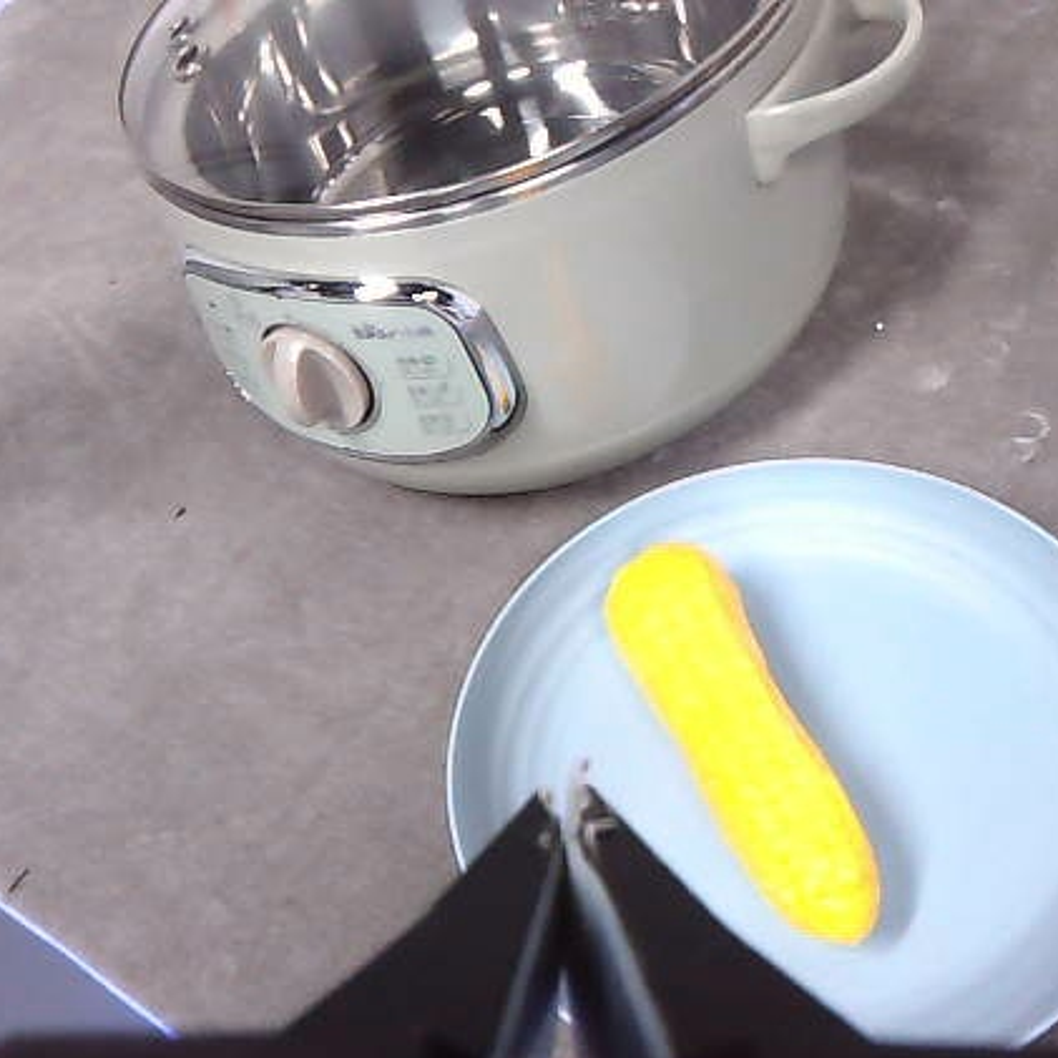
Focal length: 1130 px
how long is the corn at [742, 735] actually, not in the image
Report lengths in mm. About 129 mm.
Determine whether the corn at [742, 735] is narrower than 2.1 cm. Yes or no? No.
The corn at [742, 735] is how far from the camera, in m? Depth: 0.322 m.
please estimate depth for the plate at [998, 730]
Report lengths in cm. I'd say 33.1 cm.
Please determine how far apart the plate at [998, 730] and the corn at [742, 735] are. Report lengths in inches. It's about 3.0 in.
